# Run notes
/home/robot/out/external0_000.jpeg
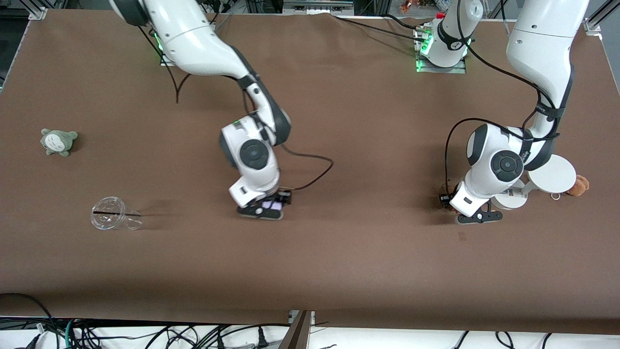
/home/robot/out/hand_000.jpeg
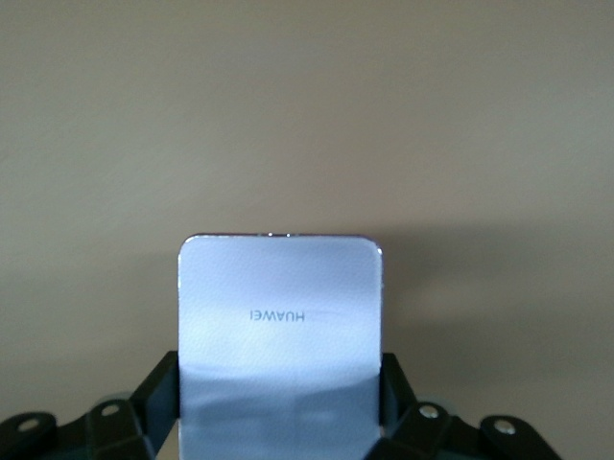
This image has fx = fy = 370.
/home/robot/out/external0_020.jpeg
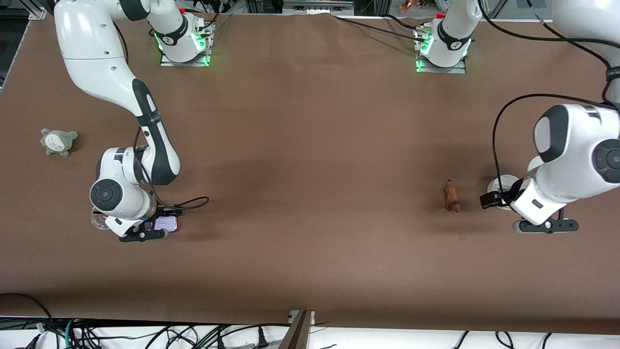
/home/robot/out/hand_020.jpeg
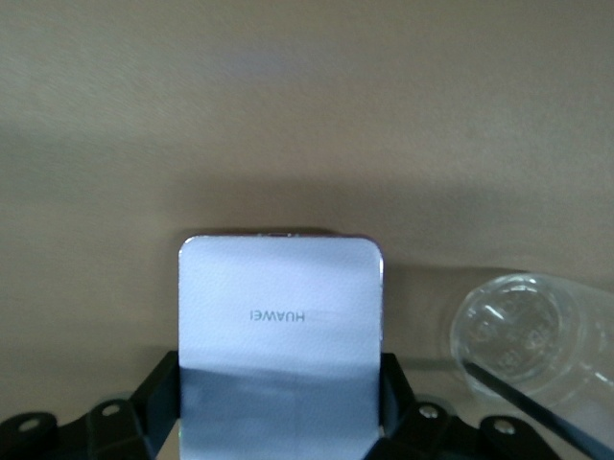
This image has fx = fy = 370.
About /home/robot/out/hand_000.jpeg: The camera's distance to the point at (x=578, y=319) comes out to 21 centimeters.
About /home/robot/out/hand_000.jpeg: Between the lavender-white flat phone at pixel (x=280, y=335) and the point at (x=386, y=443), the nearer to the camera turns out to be the point at (x=386, y=443).
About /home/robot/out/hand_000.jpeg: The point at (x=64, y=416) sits 20 centimeters from the camera.
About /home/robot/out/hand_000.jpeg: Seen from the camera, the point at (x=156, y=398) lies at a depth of 12 centimeters.
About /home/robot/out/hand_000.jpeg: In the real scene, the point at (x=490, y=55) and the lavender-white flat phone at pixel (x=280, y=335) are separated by 18 centimeters, point to point.
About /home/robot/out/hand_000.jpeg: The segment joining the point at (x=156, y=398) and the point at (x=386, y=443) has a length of 8 centimeters.
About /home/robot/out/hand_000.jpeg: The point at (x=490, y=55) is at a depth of 20 centimeters.
